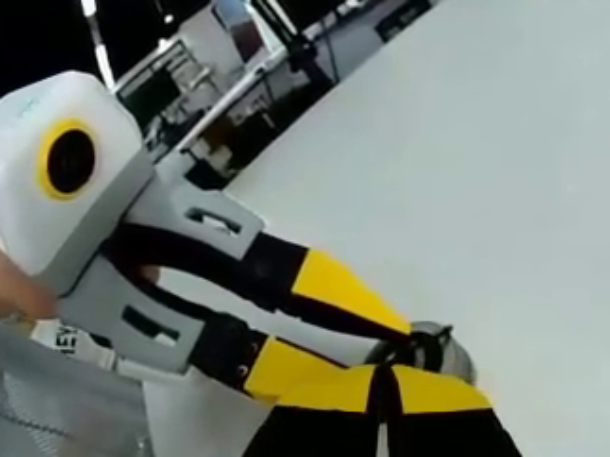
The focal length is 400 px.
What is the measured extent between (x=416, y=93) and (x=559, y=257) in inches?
11.75

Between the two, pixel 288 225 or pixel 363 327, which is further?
pixel 288 225

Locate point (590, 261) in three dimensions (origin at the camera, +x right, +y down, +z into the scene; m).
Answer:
(0.109, 0.017, 0.127)

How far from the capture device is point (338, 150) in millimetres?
413

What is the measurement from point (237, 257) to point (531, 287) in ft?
0.384

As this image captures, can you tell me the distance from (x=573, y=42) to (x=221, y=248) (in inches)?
12.34

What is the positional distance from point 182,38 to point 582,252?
14.021ft

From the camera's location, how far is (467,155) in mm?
242

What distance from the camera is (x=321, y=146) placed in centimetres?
46.5

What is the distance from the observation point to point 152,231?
16.2 centimetres

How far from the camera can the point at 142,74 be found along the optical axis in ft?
12.285

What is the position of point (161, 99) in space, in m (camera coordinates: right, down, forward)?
(-1.089, -0.898, 2.709)

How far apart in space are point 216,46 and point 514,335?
4.188 metres

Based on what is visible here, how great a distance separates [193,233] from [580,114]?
0.721 feet

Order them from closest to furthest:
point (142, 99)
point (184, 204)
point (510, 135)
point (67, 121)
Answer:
point (67, 121) → point (184, 204) → point (510, 135) → point (142, 99)

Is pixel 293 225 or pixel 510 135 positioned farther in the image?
pixel 293 225

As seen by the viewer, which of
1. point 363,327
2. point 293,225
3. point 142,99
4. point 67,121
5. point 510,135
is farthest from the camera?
point 142,99

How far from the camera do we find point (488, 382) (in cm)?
12.7

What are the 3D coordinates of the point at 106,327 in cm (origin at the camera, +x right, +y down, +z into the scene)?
(-7.6, 3.9, 13.6)

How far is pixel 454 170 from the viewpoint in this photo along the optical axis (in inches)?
9.49

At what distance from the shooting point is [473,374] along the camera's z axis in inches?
5.12

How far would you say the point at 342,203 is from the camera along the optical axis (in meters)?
0.314

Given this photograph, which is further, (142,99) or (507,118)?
(142,99)
